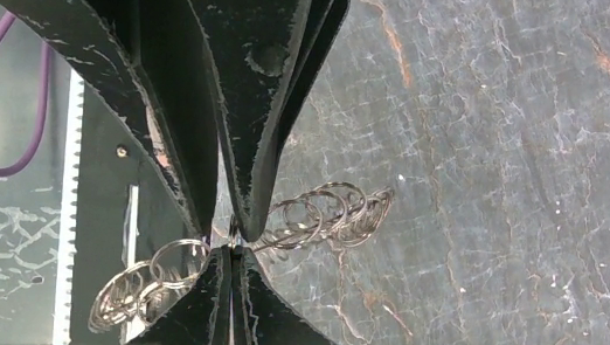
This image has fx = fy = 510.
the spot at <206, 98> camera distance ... 0.131 m
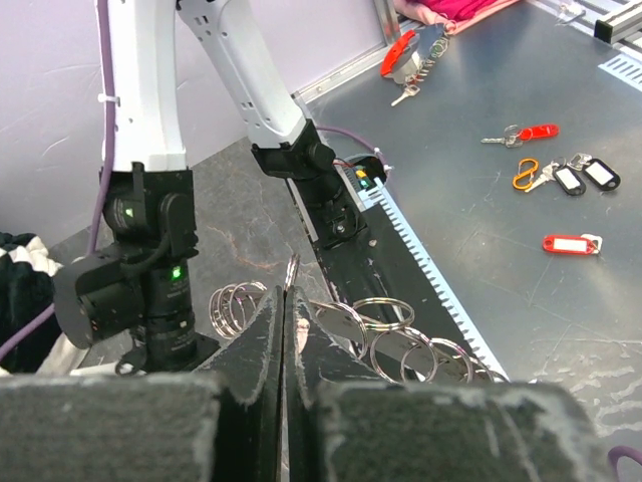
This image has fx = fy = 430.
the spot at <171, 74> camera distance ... 0.375 m
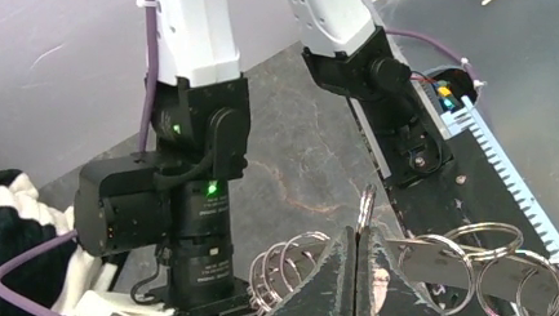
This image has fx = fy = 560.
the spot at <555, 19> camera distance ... 0.631 m
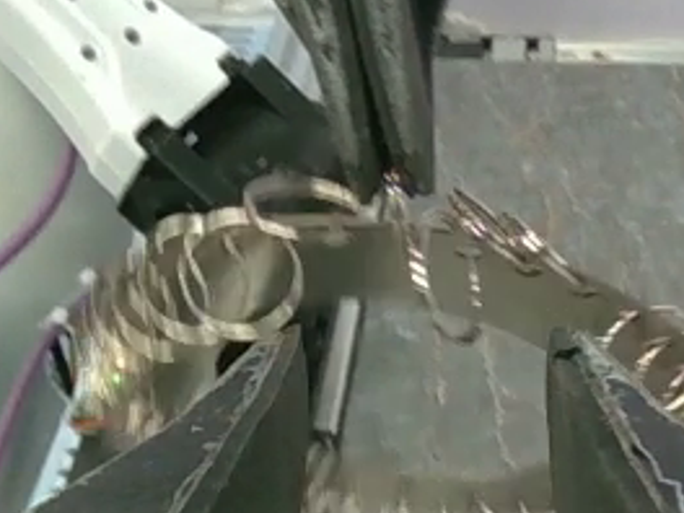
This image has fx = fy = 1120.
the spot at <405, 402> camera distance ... 0.512 m
